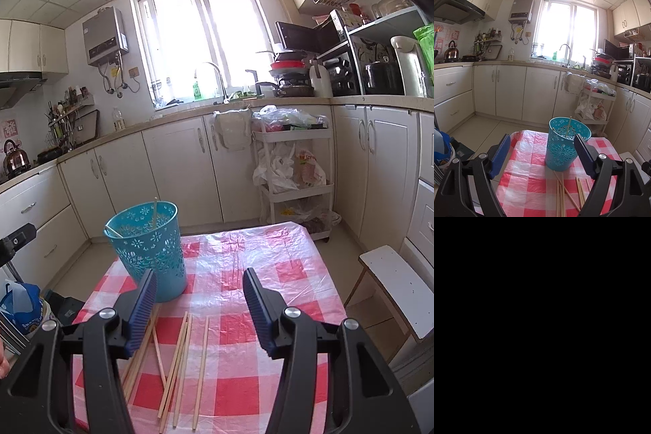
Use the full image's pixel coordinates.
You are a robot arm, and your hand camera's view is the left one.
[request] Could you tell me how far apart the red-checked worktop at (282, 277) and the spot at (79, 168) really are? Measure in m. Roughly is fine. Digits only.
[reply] 1.43
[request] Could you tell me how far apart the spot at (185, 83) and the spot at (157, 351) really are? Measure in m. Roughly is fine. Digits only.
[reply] 1.78
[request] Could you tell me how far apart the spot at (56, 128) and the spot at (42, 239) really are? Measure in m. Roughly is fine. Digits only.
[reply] 1.12
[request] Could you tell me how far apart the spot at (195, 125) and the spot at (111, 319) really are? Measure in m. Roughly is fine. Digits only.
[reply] 1.12
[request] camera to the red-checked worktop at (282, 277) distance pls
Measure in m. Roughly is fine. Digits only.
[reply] 0.36
